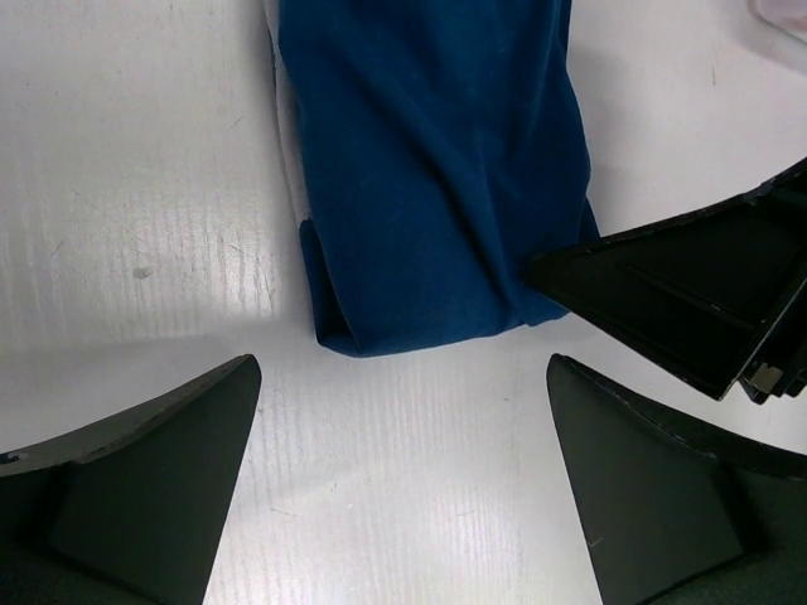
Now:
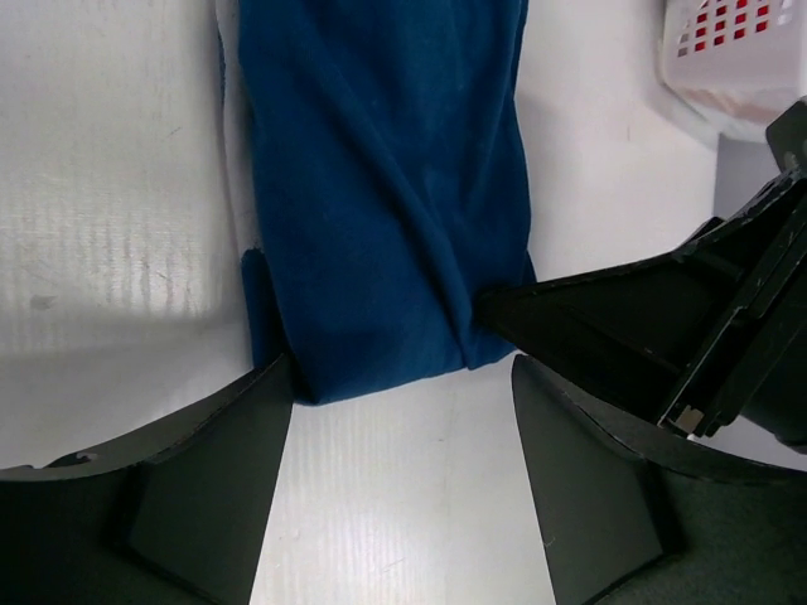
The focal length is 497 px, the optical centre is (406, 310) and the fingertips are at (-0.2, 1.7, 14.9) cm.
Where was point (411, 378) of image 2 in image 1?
[464, 336]
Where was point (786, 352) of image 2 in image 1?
out of view
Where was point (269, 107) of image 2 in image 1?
[310, 90]
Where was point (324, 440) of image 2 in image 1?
[388, 394]
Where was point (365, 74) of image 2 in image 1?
[400, 49]
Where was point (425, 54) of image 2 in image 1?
[460, 21]
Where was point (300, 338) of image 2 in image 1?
[346, 296]
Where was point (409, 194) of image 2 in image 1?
[446, 156]
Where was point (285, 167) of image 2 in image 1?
[327, 141]
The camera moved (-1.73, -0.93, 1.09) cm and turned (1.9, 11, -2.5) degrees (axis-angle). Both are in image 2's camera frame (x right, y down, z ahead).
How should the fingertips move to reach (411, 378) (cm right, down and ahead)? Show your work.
In image 1: (464, 336)
Lens distortion: small
Corrected for the turn = (464, 336) rotated by (-1.9, -11, 2.5) degrees = (367, 353)
Disparity in x = 367 − 411 = -44 px
Pixels from centre = 367 − 406 = -39 px
Depth = (focal length × move right − pixels from centre × move ahead) ÷ disparity = (497 × (-1.73) − (-39) × 1.09) ÷ (-44) = (-859.81 − (-42.51)) ÷ (-44) = -817.3 ÷ (-44) = 18.6 cm
Right of the camera = (x − centre x) × depth ÷ focal length = (411 − 406) × 18.6 ÷ 497 = 0.2 cm
Down from the camera = (y − centre y) × depth ÷ focal length = (378 − 310) × 18.6 ÷ 497 = 2.5 cm
Offset = (right, down, depth) − fingertips = (0.2, 2.5, 18.6) − (-0.2, 1.7, 14.9) = (0.4, 0.8, 3.7) cm
Between the fingers? no
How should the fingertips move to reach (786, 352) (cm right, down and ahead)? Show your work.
In image 1: out of view, so can't triangulate
Depth ≈ 16.8 cm
Right of the camera ≈ 13.0 cm
Down from the camera ≈ 1.4 cm
Offset = (right, down, depth) − fingertips = (13.0, 1.4, 16.8) − (-0.2, 1.7, 14.9) = (13.2, -0.3, 1.9) cm
Between the fingers? no
